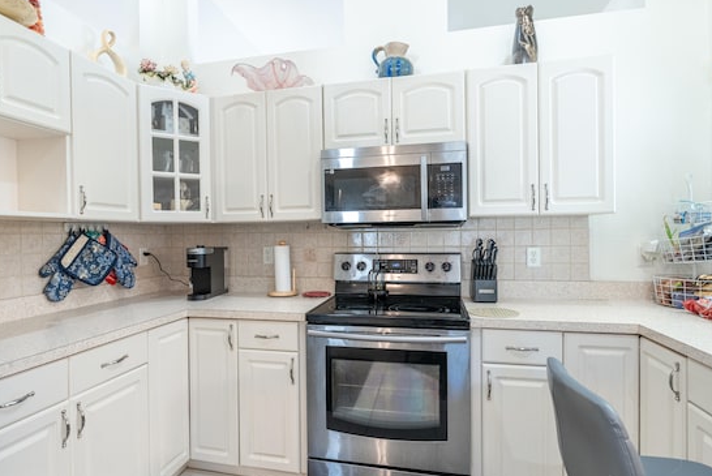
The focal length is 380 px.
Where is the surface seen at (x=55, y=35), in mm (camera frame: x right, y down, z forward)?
(-1558, -1046, 1916)

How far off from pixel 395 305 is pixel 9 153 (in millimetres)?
1989

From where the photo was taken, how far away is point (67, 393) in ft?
4.33

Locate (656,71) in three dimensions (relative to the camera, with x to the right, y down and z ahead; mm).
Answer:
(1622, -901, 2070)

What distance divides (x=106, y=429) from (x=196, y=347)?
1.74ft

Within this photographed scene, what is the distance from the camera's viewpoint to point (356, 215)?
2011 mm

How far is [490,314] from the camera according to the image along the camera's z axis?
5.79ft

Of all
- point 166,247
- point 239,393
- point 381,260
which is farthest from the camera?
point 166,247

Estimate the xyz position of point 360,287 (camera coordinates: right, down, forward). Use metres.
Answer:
(0.03, 0.30, 2.29)

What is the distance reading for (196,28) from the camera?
273 centimetres

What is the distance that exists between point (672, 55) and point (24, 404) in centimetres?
326

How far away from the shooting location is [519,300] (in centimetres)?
214

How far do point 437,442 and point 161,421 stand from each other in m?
1.30

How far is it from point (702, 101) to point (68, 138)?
10.3ft

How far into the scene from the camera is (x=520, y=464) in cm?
167

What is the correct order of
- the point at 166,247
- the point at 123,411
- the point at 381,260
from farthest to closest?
the point at 166,247
the point at 381,260
the point at 123,411

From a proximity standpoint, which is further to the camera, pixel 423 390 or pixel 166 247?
pixel 166 247

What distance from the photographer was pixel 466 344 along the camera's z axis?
1.67m

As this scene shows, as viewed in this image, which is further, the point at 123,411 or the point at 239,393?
the point at 239,393

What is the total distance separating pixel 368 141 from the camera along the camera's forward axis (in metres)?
2.09

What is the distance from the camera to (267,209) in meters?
2.22

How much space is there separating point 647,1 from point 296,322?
2.54m
